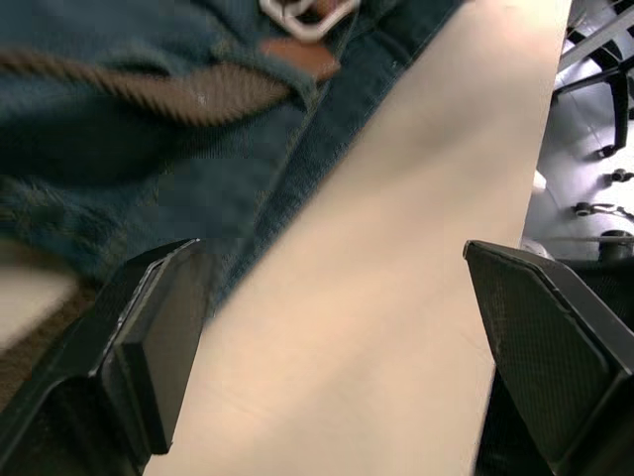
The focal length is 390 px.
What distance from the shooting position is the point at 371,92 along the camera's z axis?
21.2 cm

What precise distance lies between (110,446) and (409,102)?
230 mm

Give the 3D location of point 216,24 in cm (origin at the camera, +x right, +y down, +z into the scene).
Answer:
(-4.5, -9.8, 18.0)

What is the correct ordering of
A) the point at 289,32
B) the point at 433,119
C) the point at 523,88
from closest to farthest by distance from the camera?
the point at 289,32 < the point at 433,119 < the point at 523,88

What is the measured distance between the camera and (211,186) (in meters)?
0.149

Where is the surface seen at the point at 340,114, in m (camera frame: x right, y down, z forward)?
(0.013, -0.062, 0.198)

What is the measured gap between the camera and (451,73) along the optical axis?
0.861 ft

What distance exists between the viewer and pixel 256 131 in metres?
0.166

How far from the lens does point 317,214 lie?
0.184 m

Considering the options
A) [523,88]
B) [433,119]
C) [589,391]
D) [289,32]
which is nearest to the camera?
[589,391]

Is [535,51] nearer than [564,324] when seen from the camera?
No

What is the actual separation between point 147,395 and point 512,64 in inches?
13.12

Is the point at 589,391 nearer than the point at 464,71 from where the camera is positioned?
Yes

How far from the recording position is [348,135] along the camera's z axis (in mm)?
194

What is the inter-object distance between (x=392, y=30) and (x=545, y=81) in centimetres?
15.6

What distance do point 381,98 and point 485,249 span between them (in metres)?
0.146

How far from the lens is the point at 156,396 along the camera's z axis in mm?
63

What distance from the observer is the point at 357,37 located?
0.218 meters

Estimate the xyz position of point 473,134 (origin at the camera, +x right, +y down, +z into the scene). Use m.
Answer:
(0.104, -0.067, 0.253)

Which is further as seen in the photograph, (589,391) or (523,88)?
(523,88)

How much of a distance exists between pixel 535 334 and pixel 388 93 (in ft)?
0.628

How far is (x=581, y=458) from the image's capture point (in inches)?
2.45

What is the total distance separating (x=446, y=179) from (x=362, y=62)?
8.2cm
